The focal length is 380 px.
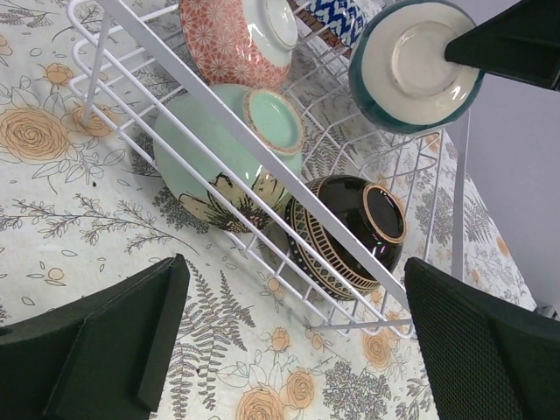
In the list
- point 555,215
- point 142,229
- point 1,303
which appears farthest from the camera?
point 555,215

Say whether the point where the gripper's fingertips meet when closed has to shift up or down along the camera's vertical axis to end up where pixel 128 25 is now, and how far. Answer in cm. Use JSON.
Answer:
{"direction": "up", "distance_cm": 10.5}

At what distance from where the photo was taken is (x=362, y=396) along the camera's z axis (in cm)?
31.8

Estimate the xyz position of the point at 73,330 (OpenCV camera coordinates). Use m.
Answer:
(-0.042, 0.025, 0.078)

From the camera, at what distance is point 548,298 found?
2.386ft

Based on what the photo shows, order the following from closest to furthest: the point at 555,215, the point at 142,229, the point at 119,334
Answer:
1. the point at 119,334
2. the point at 142,229
3. the point at 555,215

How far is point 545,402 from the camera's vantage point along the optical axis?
62mm

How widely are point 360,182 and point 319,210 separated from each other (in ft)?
0.384

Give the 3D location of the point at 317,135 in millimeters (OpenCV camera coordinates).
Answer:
(45, -89, 447)

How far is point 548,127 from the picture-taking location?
688 millimetres

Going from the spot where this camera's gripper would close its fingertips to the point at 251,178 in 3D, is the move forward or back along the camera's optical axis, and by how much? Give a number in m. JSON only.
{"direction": "forward", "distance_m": 0.101}

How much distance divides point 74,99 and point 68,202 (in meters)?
0.082

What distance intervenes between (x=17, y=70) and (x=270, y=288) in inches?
9.20

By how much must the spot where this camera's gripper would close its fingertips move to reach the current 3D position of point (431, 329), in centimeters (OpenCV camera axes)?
(4.2, 1.7, -3.4)

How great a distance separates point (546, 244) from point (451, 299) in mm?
784

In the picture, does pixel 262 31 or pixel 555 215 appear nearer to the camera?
pixel 262 31

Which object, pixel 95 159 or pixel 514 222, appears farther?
pixel 514 222

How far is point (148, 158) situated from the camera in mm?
269

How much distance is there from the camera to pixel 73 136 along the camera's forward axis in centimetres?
26.0

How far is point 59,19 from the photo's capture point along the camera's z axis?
0.959 feet

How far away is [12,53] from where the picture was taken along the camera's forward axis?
0.847ft

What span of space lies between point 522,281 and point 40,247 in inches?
30.21

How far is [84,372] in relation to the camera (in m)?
0.081

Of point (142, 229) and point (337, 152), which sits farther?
point (337, 152)

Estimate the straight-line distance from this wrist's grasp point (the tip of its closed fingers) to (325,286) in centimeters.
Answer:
15.3

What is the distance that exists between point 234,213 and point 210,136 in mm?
51

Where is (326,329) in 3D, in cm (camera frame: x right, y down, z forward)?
(3.8, 9.6, 30.1)
